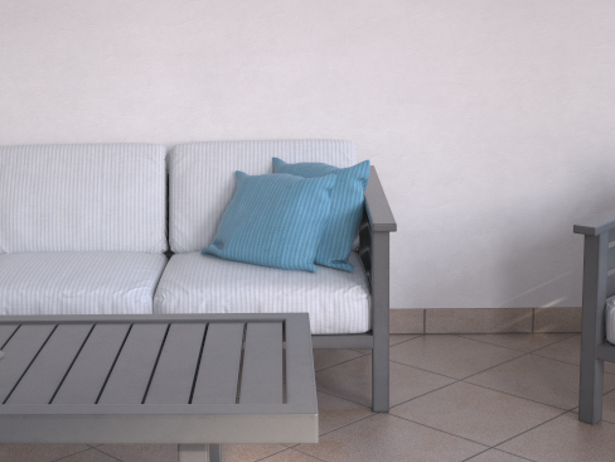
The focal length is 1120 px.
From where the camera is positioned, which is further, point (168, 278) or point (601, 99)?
point (601, 99)

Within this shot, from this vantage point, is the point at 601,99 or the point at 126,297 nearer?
the point at 126,297

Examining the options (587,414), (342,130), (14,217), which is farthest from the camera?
(342,130)

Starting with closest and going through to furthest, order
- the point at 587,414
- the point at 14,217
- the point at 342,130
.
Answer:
1. the point at 587,414
2. the point at 14,217
3. the point at 342,130

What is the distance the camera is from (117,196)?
3.86m

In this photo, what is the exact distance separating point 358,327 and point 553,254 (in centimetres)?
112

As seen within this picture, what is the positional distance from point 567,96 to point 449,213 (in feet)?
1.94

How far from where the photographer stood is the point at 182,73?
4055 millimetres

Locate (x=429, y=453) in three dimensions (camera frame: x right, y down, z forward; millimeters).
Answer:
(335, 617, 3167)

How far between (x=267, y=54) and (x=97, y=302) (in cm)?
119

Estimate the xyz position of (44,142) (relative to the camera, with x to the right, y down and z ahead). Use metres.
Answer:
(-0.98, -0.33, 4.09)

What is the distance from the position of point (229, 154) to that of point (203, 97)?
11.7 inches

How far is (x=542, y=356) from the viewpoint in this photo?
402 cm

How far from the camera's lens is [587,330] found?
3343mm

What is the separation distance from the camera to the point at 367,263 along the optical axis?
403 cm

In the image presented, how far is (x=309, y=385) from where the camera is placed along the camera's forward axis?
7.57 feet

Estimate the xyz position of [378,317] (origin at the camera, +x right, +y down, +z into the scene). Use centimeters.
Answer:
(21, 26, 341)

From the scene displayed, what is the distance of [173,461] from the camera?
3101 millimetres

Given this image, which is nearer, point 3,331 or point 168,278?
point 3,331

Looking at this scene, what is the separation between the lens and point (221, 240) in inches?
145

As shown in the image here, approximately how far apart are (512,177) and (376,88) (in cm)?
59

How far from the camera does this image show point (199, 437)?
2153mm

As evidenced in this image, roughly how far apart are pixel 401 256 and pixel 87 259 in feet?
3.94
